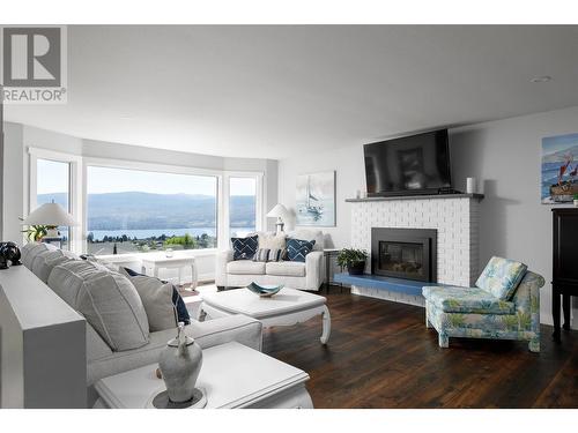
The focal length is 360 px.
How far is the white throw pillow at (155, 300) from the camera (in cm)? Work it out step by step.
Opposite edges: (147, 275), (168, 329)
Real size ≈ 30.9 cm
Apparent size = √((168 - 147)² + (329 - 275)²) = 58 px
Depth = focal length · real size / apparent size = 360 · 30.9 / 58 = 191.8 cm
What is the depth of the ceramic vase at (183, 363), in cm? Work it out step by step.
Opposite edges: (185, 330), (168, 401)
Real size ≈ 25.8 cm
Apparent size = √((185 - 168)² + (401 - 330)²) = 73 px
Depth = focal length · real size / apparent size = 360 · 25.8 / 73 = 127.2 cm
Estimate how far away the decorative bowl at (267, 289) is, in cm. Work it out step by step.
Opposite edges: (246, 286), (280, 290)
Real size ≈ 31.1 cm
Apparent size = √((280 - 246)² + (290 - 286)²) = 34 px
Depth = focal length · real size / apparent size = 360 · 31.1 / 34 = 329.3 cm
